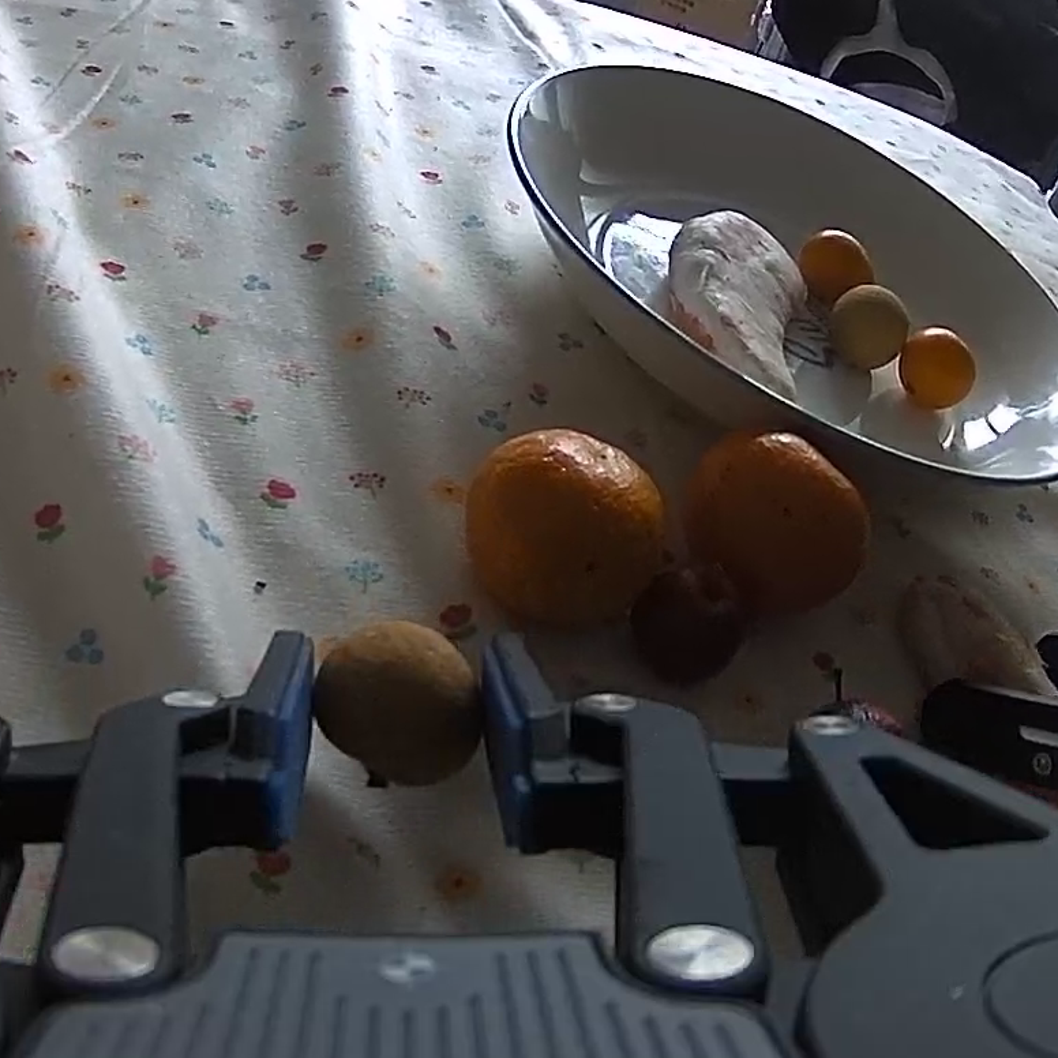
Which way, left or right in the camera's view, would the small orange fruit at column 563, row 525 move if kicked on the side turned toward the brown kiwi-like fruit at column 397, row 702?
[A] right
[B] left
[A]
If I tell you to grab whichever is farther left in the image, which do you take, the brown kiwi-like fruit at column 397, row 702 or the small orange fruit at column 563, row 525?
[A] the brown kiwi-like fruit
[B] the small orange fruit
[A]
